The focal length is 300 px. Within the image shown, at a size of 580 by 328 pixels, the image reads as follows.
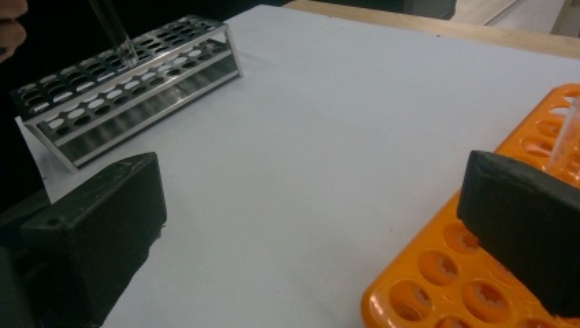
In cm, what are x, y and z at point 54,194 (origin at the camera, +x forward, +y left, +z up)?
(30.8, 24.6, -3.1)

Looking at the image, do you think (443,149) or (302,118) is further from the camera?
(302,118)

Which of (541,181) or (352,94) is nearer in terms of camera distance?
(541,181)

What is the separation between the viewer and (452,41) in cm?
39.6

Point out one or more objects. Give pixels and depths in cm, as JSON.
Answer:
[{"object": "held tube", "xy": [112, 32], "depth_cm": 32.3}]

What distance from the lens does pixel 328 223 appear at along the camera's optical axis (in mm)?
229

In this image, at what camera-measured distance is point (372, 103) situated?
328 millimetres

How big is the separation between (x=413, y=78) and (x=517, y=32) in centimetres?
21.6

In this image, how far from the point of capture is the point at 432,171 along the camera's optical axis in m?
0.248

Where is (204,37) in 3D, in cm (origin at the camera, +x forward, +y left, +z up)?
(36.3, 10.3, 15.6)

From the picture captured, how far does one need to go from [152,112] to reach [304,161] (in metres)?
0.210

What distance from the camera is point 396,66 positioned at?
0.374 metres

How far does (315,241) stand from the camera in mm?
220

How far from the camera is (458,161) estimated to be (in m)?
0.250

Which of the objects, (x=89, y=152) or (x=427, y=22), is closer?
(x=89, y=152)

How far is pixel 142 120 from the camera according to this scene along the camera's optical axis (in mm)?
357

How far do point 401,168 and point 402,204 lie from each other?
0.125ft

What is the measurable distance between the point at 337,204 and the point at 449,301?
0.383ft
